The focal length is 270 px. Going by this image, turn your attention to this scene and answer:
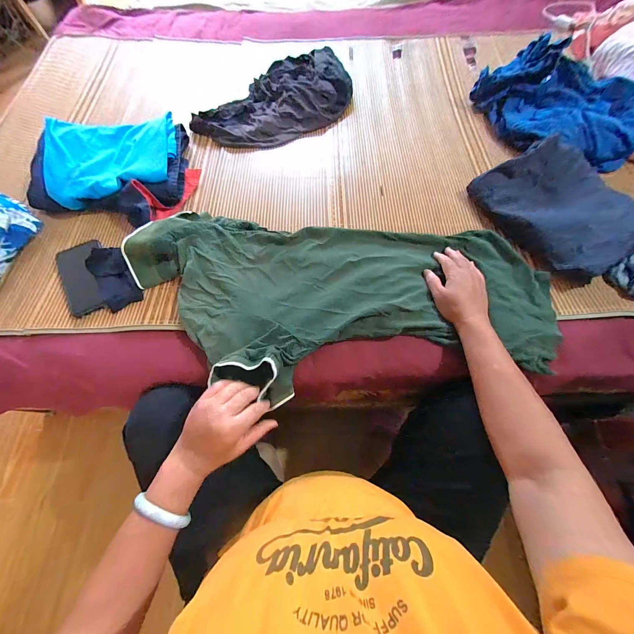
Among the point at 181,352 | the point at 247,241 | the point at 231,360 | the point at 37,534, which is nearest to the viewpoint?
the point at 231,360

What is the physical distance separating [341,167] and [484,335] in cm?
48.3

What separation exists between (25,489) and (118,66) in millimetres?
1244

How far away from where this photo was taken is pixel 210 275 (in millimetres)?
480

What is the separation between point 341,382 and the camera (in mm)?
461

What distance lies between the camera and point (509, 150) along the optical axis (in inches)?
26.09

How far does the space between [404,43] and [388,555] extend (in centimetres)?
123.4

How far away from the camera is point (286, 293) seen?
1.563 ft

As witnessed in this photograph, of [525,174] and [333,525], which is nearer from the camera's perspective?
[333,525]

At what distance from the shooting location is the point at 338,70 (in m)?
0.724

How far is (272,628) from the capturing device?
187 millimetres

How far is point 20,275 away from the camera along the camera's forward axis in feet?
1.638

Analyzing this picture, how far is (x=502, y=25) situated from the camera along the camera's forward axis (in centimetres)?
87.2

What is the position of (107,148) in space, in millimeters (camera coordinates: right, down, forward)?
(-456, -367, 582)

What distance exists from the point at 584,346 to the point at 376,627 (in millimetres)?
589

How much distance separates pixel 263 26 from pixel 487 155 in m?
0.859

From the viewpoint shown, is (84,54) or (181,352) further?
(84,54)

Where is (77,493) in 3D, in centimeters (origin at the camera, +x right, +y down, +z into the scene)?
(-68.1, 50.2, 76.0)

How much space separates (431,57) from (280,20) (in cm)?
51.7

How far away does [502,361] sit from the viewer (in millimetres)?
383

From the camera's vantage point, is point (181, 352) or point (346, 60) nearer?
point (181, 352)

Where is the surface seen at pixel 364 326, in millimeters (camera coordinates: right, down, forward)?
(79, 16, 443)

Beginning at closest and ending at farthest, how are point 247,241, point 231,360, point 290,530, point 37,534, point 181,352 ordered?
point 290,530 → point 231,360 → point 181,352 → point 247,241 → point 37,534
